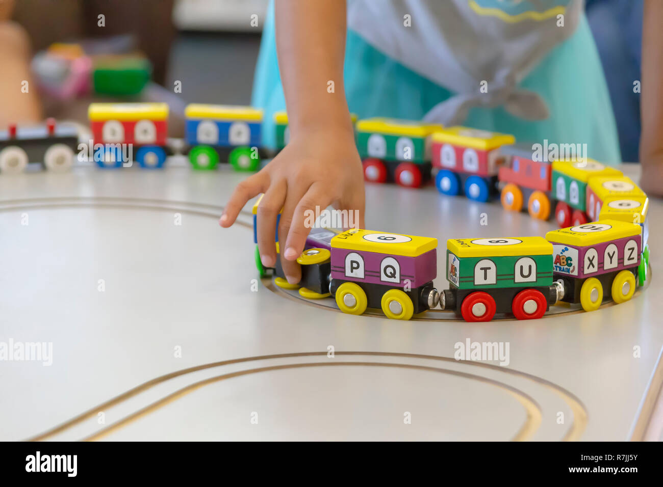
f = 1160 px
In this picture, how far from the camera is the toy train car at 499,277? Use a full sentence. The toy train car at 499,277 appears at a camera distance of 77.4 cm.
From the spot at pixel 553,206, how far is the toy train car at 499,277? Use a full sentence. Measured point to point, the spot at pixel 553,206 and the toy train car at 499,277 are 31.9 cm apart.
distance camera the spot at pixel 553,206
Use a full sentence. In this image, the depth of the spot at pixel 553,206 is roughly 107.4 cm.
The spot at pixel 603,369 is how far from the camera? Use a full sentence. The z-distance from the camera to the spot at pixel 603,369 is 69.5 cm.
